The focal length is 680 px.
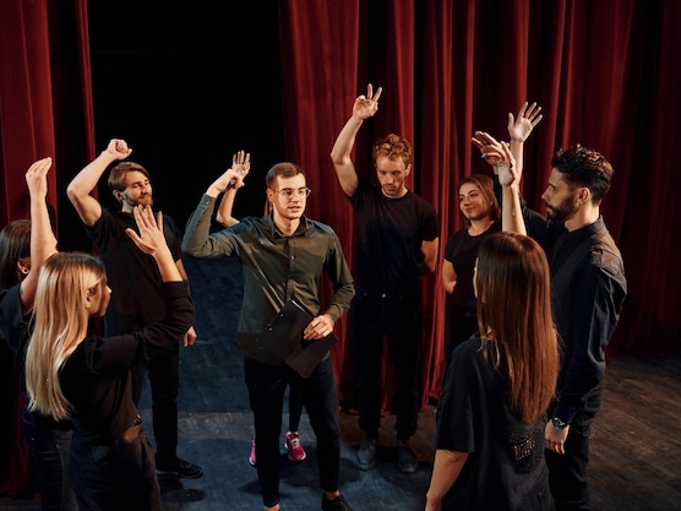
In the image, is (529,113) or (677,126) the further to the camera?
(677,126)

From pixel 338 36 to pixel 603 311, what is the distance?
1799 millimetres

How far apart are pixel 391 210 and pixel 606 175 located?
97cm

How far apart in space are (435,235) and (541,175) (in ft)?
3.71

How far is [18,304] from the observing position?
202cm

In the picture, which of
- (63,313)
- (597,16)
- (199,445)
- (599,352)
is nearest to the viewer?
(63,313)

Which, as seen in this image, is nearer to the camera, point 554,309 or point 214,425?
point 554,309

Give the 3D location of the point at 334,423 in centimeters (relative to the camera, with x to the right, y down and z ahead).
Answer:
(-2, 65, 262)

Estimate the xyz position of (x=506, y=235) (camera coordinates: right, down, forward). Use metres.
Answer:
(0.41, -0.05, 1.67)

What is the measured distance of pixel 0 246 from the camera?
225cm

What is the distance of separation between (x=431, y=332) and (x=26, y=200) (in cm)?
213

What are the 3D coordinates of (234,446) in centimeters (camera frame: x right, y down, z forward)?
(-51, 92, 323)

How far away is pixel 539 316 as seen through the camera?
1.61 meters

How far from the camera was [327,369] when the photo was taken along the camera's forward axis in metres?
2.59

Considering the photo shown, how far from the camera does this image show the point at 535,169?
3.96m

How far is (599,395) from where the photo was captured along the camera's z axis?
2364 mm

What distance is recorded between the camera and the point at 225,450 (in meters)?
3.20

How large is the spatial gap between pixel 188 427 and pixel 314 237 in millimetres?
1397

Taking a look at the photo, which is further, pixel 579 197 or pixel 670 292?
pixel 670 292

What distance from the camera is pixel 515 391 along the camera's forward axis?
5.20 feet

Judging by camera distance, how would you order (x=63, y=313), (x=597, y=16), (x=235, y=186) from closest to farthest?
(x=63, y=313), (x=235, y=186), (x=597, y=16)

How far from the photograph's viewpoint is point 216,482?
9.66 ft

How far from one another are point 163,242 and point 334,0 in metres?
1.78
